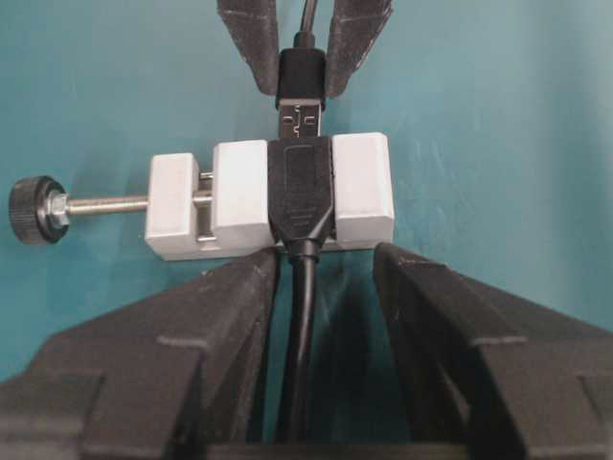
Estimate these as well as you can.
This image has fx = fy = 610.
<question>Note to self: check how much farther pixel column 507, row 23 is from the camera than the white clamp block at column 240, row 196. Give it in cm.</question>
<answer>4.6</answer>
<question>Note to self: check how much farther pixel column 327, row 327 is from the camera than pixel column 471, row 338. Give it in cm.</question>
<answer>7.0</answer>
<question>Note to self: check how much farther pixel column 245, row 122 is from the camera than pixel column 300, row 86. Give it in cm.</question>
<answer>2.9</answer>
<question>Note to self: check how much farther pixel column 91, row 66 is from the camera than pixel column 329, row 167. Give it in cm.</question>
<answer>5.4</answer>
